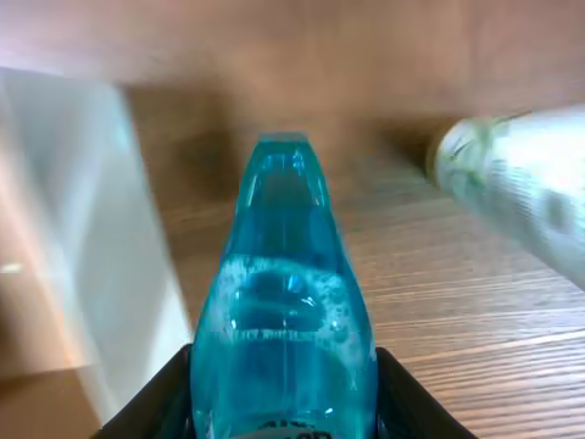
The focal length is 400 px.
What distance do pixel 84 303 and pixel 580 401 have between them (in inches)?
12.63

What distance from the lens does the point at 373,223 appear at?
25.2 centimetres

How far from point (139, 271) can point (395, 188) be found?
0.525ft

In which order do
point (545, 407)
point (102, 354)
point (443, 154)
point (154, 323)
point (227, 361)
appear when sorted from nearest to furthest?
point (227, 361)
point (102, 354)
point (443, 154)
point (154, 323)
point (545, 407)

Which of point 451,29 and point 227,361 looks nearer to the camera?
point 227,361

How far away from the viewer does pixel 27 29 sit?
0.238m

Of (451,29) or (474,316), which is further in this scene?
(474,316)

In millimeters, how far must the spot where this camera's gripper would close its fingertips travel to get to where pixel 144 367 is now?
146

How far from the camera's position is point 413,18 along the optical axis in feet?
0.727

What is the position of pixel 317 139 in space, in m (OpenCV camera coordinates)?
(0.015, -0.049, 0.242)

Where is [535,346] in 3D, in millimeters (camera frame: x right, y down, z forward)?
(164, 86, 264)

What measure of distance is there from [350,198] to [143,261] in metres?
0.131

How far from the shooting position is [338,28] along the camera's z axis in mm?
226

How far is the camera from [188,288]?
271 mm

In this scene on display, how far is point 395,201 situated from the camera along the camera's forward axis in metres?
0.248

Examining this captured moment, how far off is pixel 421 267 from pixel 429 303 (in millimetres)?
26

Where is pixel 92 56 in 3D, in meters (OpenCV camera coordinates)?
(-0.122, -0.099, 0.239)

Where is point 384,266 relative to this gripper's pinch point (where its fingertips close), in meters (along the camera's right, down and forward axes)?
(0.060, -0.004, 0.163)

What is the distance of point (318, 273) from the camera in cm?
7.4

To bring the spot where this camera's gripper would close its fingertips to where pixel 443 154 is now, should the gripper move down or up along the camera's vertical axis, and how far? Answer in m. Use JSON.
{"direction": "up", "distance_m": 0.069}

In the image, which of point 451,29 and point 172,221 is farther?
point 172,221

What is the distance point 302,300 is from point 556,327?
262mm

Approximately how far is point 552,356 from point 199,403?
280 millimetres

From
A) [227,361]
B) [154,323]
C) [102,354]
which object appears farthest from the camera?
[154,323]

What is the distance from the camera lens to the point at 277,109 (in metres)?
0.239

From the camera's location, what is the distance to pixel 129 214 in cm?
22.6

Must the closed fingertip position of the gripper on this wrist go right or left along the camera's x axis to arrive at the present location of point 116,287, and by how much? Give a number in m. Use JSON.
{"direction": "left", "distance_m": 0.089}
